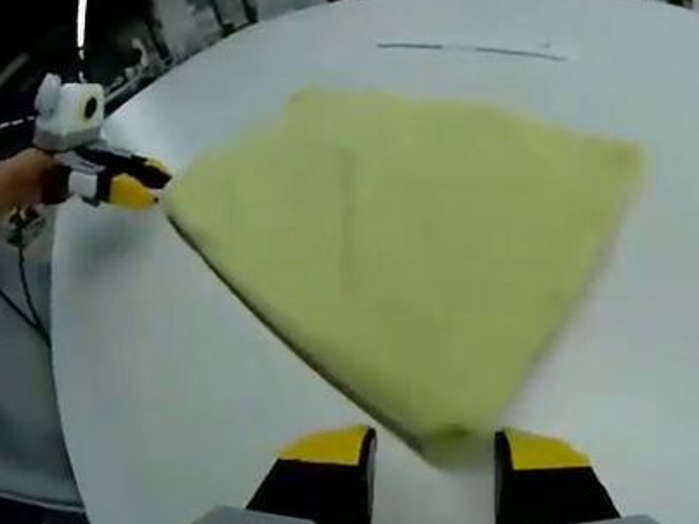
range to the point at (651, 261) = 5.1 inches
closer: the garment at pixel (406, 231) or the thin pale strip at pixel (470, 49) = the garment
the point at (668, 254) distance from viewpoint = 5.0 inches
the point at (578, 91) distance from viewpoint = 9.8 inches
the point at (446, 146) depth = 9.2 inches
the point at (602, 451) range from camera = 3.7 inches
